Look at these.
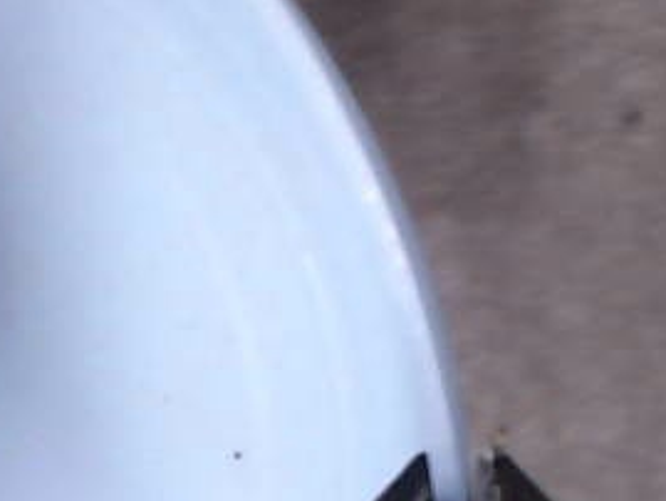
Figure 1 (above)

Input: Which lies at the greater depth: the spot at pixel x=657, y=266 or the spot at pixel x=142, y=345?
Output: The spot at pixel x=657, y=266 is further away.
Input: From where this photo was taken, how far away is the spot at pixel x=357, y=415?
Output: The depth is 5.8 inches.
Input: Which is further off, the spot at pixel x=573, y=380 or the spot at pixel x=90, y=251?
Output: The spot at pixel x=573, y=380, I'd say.
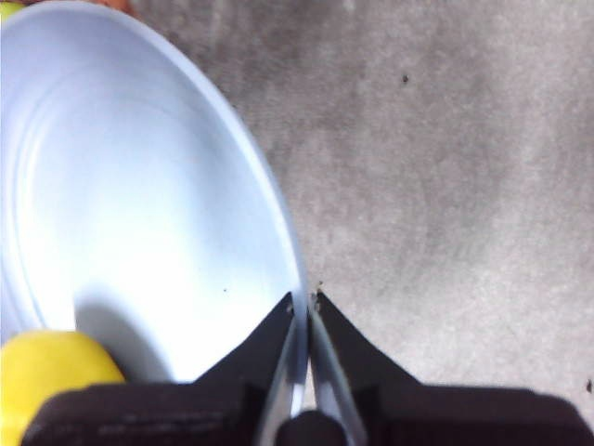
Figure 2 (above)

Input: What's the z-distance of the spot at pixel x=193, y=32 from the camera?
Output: I'd estimate 11.4 inches.
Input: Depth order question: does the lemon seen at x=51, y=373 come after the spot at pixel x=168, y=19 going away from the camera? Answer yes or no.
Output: No
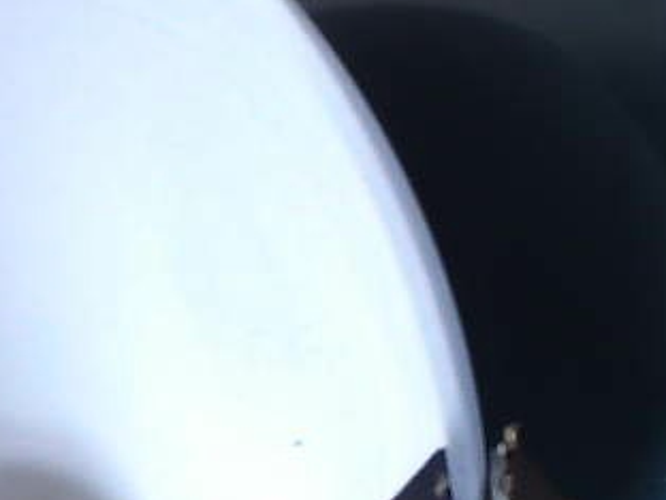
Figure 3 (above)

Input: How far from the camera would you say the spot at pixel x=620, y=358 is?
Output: The depth is 6.1 inches.
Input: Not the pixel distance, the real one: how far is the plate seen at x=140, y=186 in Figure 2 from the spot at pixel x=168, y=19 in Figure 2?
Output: My estimate is 7.3 inches.
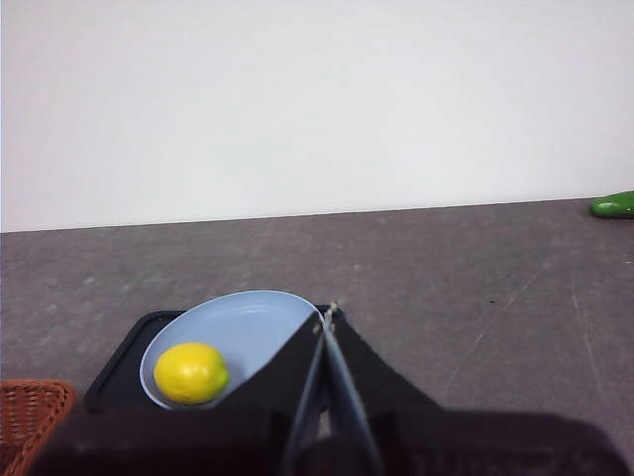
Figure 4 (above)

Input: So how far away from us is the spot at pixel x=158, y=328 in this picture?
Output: I'd say 22.3 inches.
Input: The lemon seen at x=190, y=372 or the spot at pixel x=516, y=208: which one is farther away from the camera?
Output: I'd go with the spot at pixel x=516, y=208.
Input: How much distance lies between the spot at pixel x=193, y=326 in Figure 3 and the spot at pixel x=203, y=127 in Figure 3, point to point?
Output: Roughly 1.4 inches in a straight line.
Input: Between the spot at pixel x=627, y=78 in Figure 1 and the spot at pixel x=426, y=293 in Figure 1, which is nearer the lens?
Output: The spot at pixel x=426, y=293 in Figure 1 is in front.
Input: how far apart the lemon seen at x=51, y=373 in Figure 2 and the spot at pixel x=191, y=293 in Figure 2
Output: roughly 2.5 inches
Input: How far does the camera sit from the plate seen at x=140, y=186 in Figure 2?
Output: That's 6.8 inches.
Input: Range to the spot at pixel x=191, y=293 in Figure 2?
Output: That's 6.7 inches.
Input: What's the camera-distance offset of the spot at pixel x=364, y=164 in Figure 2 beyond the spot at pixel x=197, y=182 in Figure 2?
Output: Roughly 3.0 inches farther from the camera.
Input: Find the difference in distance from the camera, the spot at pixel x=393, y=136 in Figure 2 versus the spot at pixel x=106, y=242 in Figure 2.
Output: 1.4 inches farther.
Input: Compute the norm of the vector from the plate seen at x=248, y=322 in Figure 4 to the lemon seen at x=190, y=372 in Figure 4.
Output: The distance is about 5.3 inches.
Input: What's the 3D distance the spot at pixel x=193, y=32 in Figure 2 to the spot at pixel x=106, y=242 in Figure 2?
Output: Best guess: 6.8 inches.
